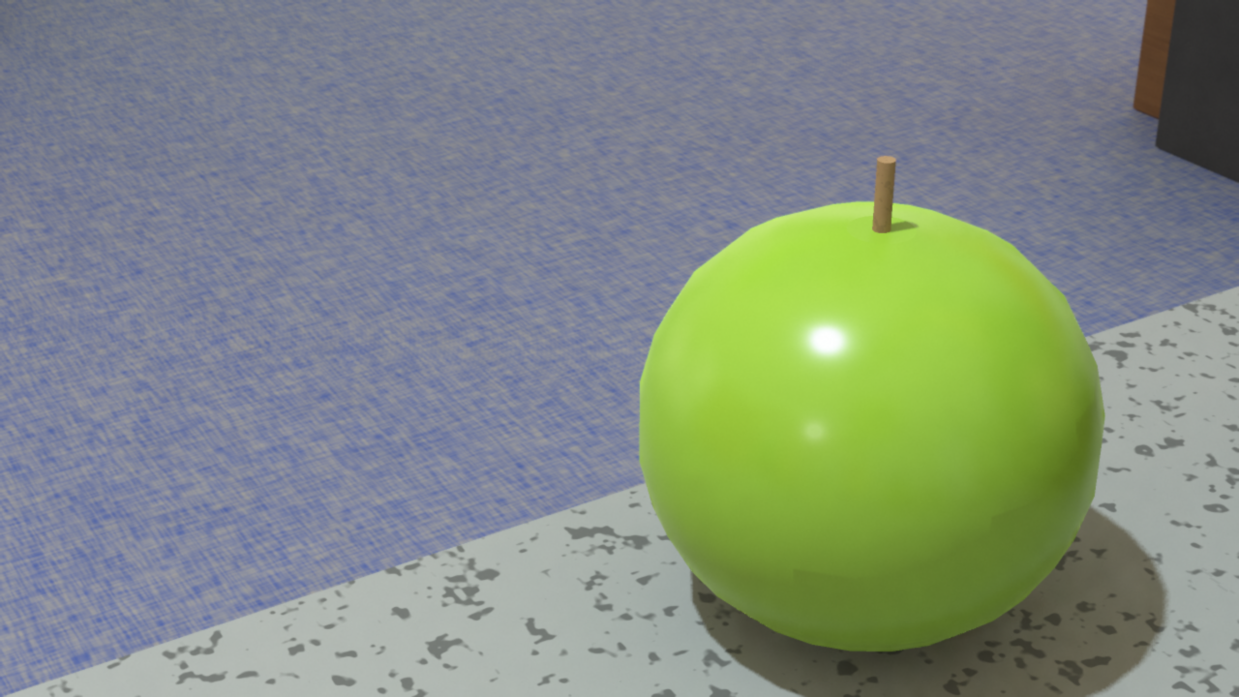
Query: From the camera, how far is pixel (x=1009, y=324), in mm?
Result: 250 mm
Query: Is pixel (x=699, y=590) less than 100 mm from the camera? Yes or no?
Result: No
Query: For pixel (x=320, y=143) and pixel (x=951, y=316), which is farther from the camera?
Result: Pixel (x=320, y=143)
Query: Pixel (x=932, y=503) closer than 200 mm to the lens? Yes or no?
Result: No
